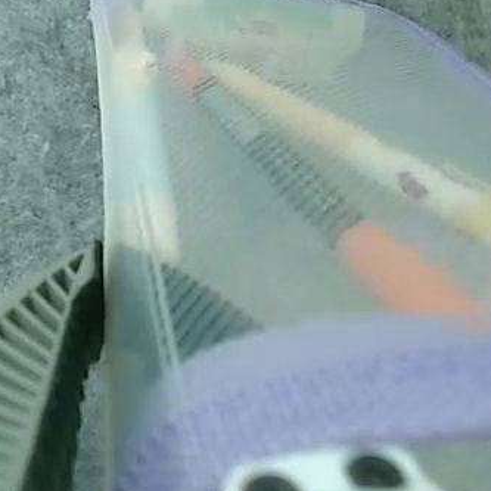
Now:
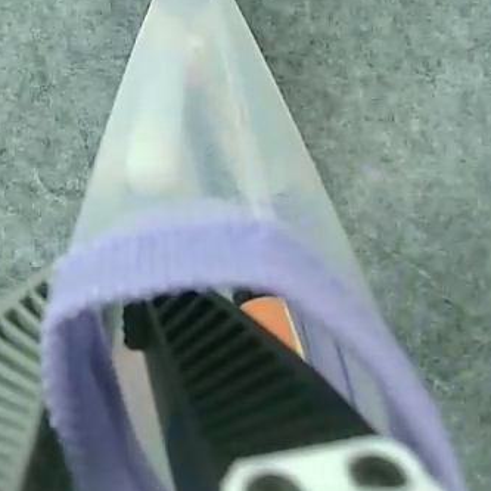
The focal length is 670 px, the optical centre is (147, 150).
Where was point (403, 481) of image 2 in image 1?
on the gripper
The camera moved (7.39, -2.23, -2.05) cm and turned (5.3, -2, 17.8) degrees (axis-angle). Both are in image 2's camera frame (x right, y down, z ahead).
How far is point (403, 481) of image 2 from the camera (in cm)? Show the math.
Match in image 1: it moves with the camera, so can't triangulate
Depth by eye ≈ 7.4 cm
